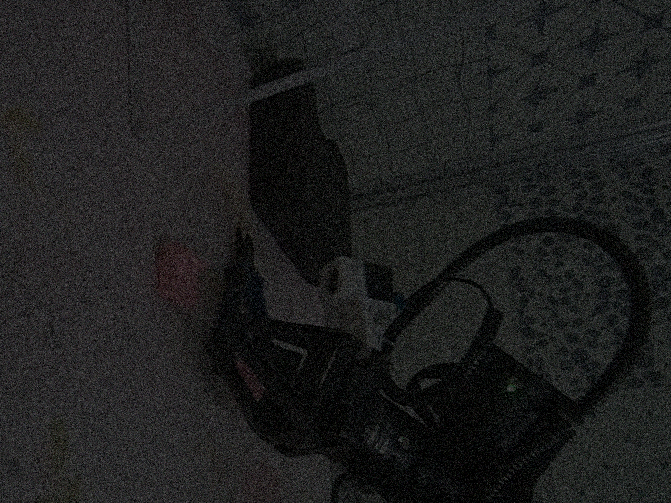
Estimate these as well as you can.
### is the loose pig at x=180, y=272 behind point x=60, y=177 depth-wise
yes

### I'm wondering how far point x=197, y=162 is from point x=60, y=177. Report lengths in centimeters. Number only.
20.3

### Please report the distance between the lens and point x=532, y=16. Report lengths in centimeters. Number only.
74.9

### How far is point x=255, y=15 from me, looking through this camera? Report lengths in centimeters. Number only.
66.6

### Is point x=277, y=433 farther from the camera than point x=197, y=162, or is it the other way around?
point x=197, y=162

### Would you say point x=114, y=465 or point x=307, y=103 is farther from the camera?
point x=307, y=103

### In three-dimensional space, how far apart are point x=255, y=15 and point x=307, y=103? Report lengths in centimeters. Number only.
12.2

